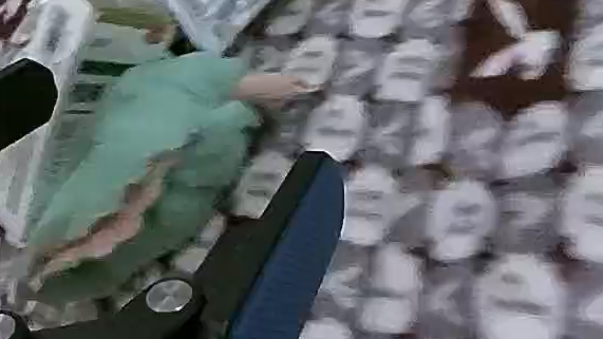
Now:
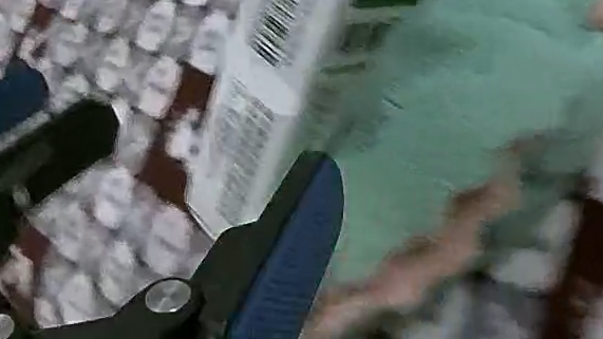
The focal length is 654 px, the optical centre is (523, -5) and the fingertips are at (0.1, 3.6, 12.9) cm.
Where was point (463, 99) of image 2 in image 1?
[136, 135]
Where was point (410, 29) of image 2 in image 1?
[111, 89]
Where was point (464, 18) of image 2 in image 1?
[142, 84]
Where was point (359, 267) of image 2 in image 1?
[75, 232]
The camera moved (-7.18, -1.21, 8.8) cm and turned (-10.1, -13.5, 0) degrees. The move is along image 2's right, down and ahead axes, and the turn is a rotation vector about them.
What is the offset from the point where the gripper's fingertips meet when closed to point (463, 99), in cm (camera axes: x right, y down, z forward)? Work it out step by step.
Match in image 1: (136, 135)
Lens distortion: too large to triangulate
Depth ≈ 13.4 cm
Right of the camera = (x − centre x) × depth / focal length = (463 − 523) × 13.4 / 654 = -1.2 cm
Down from the camera = (y − centre y) × depth / focal length = (99 − (-5)) × 13.4 / 654 = 2.1 cm
From the fingertips = (right, down, depth) − fingertips = (-1.2, 2.1, 13.4) − (0.1, 3.6, 12.9) = (-1.3, -1.5, 0.5) cm
Between the fingers? maybe
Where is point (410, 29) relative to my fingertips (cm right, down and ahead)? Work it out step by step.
Match in image 1: (111, 89)
Lens distortion: too large to triangulate
Depth ≈ 14.6 cm
Right of the camera = (x − centre x) × depth / focal length = (410 − 523) × 14.6 / 654 = -2.5 cm
Down from the camera = (y − centre y) × depth / focal length = (29 − (-5)) × 14.6 / 654 = 0.8 cm
From the fingertips = (right, down, depth) − fingertips = (-2.5, 0.8, 14.6) − (0.1, 3.6, 12.9) = (-2.6, -2.8, 1.7) cm
Between the fingers? no
